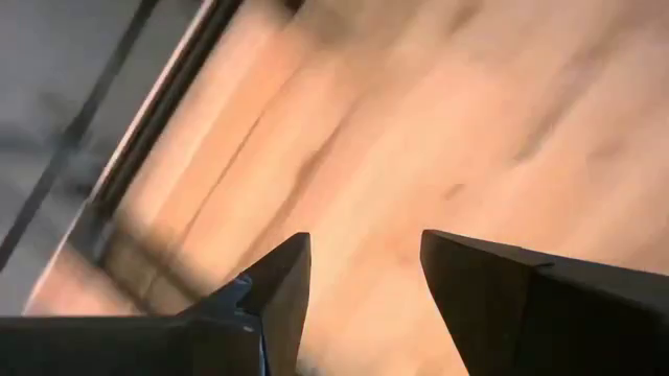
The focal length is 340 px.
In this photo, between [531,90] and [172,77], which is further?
[172,77]

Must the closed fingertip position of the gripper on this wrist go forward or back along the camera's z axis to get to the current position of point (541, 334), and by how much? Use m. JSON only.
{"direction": "back", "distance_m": 0.055}

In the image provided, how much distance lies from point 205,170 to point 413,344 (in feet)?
0.99

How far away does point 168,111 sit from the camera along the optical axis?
1.313 ft

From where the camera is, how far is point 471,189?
0.34 metres

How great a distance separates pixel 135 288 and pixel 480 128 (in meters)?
0.43

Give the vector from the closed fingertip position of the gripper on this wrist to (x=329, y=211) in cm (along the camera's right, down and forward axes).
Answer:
(-1.8, 0.3, 26.1)

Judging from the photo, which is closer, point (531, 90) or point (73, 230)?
point (531, 90)

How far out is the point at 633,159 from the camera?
0.32 meters

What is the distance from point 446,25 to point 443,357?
0.34m

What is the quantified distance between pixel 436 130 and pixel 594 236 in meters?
0.18

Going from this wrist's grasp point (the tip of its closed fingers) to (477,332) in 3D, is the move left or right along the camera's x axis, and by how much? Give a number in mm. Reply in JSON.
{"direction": "right", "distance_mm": 20}

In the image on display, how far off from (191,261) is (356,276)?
19.7 centimetres

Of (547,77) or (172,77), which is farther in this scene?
(172,77)

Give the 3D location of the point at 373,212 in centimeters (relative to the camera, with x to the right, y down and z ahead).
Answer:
(3.9, 2.3, 36.2)

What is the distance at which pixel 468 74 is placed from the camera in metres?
0.34

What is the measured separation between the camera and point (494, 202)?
1.120 ft

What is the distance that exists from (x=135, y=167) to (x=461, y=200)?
38.0cm

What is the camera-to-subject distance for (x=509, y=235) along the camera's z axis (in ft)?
1.11

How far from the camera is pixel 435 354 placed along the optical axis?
352 millimetres

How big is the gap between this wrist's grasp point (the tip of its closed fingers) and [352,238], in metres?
0.26

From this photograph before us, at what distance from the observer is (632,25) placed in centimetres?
31.8

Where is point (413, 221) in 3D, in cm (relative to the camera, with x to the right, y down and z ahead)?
(8.0, 3.2, 35.5)

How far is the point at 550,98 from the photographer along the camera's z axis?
0.33 m

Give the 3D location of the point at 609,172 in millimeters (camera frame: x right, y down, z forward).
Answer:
(263, -18, 323)
